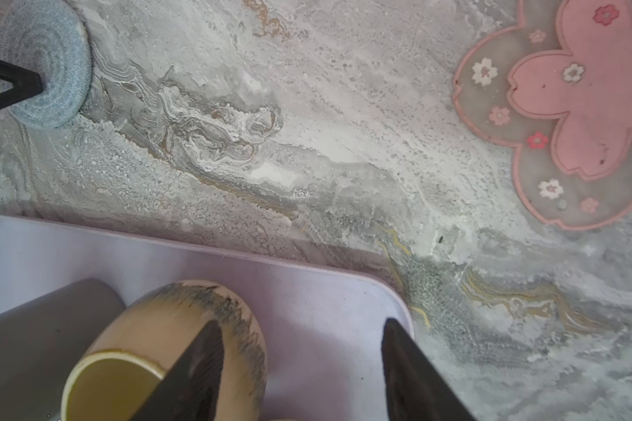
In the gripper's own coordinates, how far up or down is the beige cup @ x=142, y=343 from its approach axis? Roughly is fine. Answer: 0.05 metres down
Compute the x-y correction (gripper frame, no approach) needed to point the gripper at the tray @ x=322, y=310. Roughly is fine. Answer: 0.02 metres right, 0.09 metres down
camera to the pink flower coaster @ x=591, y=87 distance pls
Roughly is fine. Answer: 0.17 metres
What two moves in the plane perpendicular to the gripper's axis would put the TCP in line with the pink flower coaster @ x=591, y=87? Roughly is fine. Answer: 0.17 metres right, 0.05 metres up
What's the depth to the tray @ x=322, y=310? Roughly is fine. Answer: 0.21 metres
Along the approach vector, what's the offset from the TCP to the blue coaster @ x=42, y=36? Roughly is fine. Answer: 0.22 metres
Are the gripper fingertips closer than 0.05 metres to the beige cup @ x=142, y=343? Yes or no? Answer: no
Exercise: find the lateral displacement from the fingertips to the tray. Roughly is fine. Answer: 0.02 metres right
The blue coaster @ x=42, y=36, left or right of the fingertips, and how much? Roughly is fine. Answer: 0.22 metres left
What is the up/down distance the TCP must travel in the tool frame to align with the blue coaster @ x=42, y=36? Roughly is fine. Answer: 0.07 metres up
